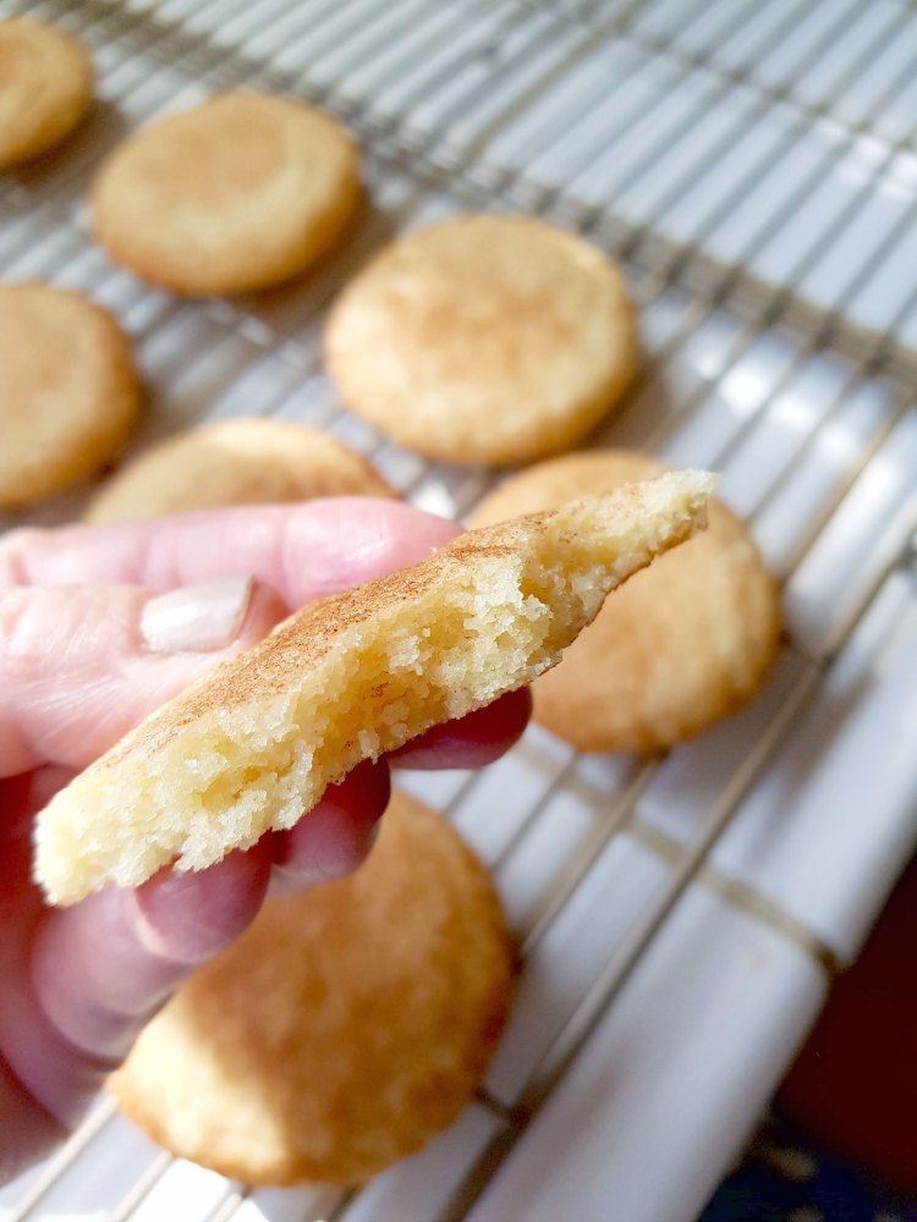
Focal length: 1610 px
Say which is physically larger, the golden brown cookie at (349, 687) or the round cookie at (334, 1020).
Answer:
the golden brown cookie
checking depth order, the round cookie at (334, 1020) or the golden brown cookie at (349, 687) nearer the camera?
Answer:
the golden brown cookie
